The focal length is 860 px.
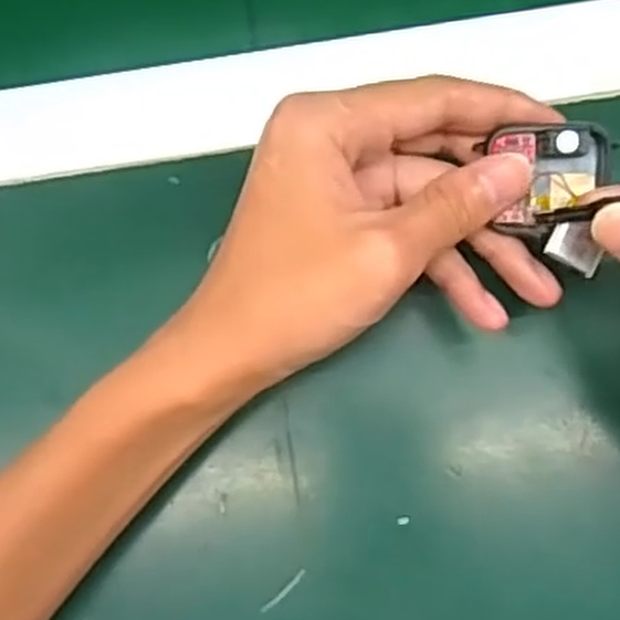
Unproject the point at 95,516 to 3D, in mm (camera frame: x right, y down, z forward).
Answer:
(-73, 71, 285)

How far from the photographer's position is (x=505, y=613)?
31.6 centimetres

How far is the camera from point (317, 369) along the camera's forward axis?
1.105ft

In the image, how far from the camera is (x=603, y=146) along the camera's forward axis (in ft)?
0.988

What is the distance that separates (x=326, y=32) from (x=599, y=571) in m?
0.245

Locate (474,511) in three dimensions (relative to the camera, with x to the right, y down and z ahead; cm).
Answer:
(6.3, 7.8, 32.5)

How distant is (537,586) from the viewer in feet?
1.040

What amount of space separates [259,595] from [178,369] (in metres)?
0.102

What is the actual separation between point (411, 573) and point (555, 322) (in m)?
0.112

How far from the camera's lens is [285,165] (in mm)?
279

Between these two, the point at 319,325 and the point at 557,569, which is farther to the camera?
the point at 557,569

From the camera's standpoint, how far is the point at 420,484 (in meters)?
0.328

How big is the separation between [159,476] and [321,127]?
0.428 ft

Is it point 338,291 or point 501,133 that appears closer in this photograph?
point 338,291

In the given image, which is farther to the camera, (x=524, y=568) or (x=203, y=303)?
(x=524, y=568)

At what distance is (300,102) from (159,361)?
0.314ft

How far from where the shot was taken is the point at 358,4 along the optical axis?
37.8cm

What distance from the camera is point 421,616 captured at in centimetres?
31.8

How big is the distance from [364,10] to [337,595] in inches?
9.60

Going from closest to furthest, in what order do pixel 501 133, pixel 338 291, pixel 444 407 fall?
pixel 338 291
pixel 501 133
pixel 444 407

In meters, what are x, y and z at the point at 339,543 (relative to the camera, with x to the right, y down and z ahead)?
(0.011, 0.091, 0.325)

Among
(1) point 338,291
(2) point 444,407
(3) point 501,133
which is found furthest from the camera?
(2) point 444,407

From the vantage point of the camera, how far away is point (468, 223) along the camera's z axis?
29.4 cm
